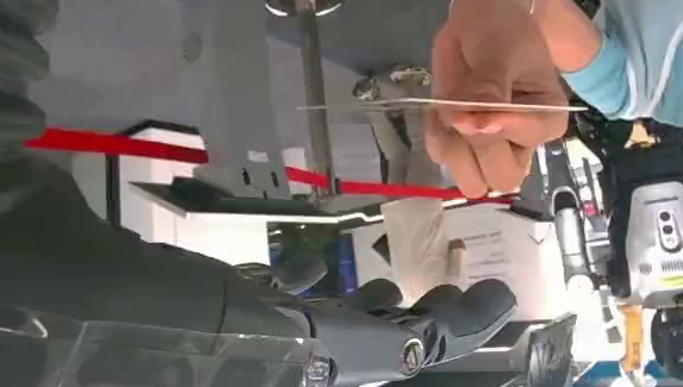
Q: Could you check which is nearer to the camera, the point at 252,111 or the point at 564,172? Use a full sentence.
A: Measured from the camera, the closer of the point at 252,111 and the point at 564,172 is the point at 252,111.
Q: From the camera, how far is the point at 672,139? Use a full sentence.
A: The range from the camera to the point at 672,139 is 1.62m.
Q: Looking at this photo, what's the depth of the point at 210,120? Use a full sentence.
A: The distance between the camera and the point at 210,120 comes out to 1.45m.
Q: Let me check the distance from the point at 141,174 to the point at 212,27. Use a full sentence.
A: The vector from the point at 141,174 to the point at 212,27 has a length of 2.47m.
Q: Guess how far the point at 141,174 is from the lens. Use a full sentence.
A: The distance between the camera and the point at 141,174 comes out to 3.69m.
Q: Work out which of the point at 212,27 and the point at 479,255 is closer to the camera. Use a full sentence.
A: From the camera's viewpoint, the closer of the point at 212,27 and the point at 479,255 is the point at 212,27.
Q: Any idea how far the point at 252,111 is from the point at 564,172? Use a full sentence.
A: The actual distance between the point at 252,111 and the point at 564,172 is close to 1.10m.
